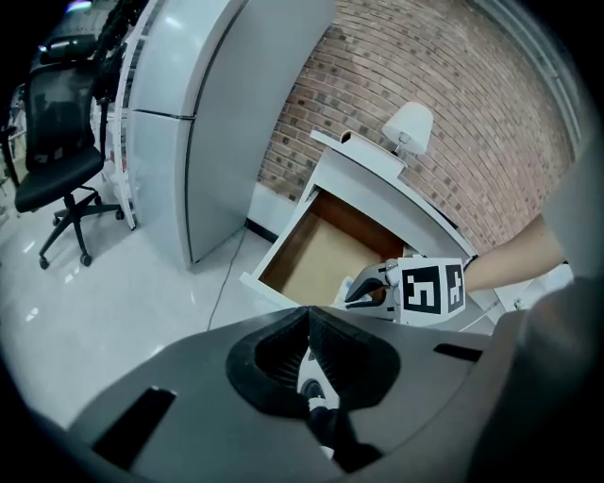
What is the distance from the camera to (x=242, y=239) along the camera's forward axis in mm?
952

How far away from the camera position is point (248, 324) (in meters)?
0.074

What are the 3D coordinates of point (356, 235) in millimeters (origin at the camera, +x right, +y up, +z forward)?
(165, 10, 433)

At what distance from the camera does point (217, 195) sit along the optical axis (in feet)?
1.908

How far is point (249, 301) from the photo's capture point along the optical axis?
673 mm

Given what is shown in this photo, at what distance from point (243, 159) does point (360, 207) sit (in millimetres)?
608

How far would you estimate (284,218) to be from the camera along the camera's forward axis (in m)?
0.963

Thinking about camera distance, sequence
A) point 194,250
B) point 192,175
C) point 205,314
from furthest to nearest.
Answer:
point 194,250
point 205,314
point 192,175

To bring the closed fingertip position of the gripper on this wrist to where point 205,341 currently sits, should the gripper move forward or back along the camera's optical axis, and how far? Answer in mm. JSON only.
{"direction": "back", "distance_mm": 58}

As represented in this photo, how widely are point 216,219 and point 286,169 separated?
0.500 metres

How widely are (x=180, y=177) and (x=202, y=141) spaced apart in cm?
13.4

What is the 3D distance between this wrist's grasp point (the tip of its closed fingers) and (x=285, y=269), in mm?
235

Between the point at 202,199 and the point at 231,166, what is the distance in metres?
0.197

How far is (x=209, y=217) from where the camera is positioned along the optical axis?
0.607 metres

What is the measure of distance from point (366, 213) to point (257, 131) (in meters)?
0.634

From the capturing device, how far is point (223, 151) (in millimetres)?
457

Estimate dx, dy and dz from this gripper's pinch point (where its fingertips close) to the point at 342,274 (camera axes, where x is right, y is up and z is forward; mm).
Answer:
(94, -45, 259)

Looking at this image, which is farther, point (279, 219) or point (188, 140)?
point (279, 219)

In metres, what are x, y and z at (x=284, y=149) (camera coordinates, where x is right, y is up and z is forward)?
(-0.116, 0.532, 0.764)

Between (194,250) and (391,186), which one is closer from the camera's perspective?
(391,186)

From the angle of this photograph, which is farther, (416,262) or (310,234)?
(310,234)

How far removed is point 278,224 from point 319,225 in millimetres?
608

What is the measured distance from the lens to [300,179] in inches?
32.82

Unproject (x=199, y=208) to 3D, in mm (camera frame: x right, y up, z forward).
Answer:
(-434, 124, 509)

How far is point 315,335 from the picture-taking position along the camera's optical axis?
9.4cm

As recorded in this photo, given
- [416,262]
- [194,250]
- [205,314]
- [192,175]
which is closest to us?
[416,262]

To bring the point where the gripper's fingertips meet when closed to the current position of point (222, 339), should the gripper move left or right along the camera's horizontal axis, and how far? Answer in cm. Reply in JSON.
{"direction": "left", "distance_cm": 4.8}
